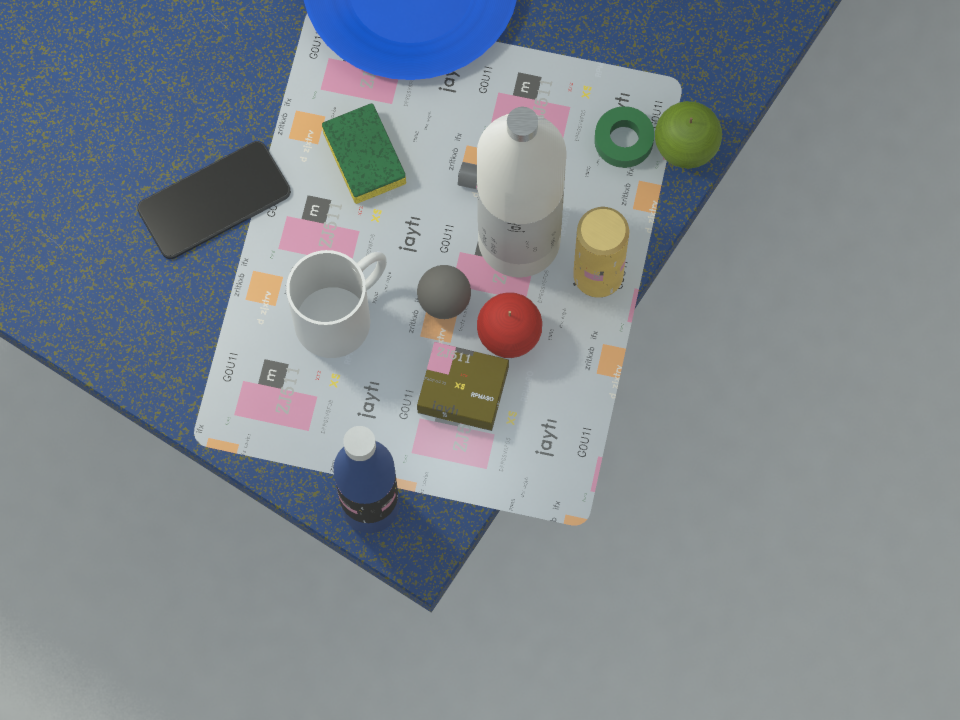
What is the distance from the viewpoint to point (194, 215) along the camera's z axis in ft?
9.001

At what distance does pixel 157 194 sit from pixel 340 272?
231mm

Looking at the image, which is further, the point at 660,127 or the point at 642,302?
the point at 642,302

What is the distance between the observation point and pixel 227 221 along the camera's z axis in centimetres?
274.1

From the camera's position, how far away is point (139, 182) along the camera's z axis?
2.765 m

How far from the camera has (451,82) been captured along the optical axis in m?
2.800

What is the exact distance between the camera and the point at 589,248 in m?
2.597

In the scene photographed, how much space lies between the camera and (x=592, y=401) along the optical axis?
268.4 cm

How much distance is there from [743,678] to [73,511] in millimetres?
911

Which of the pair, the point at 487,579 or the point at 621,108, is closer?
the point at 621,108

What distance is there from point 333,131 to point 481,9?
220 mm

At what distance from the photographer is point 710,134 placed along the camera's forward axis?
2715 millimetres

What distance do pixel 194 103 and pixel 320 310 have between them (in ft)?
0.915

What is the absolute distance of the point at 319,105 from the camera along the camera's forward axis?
2.792 metres

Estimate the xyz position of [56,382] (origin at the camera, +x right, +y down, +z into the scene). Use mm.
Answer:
(-572, 30, 3478)

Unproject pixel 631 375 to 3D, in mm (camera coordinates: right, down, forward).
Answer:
(205, 21, 3477)
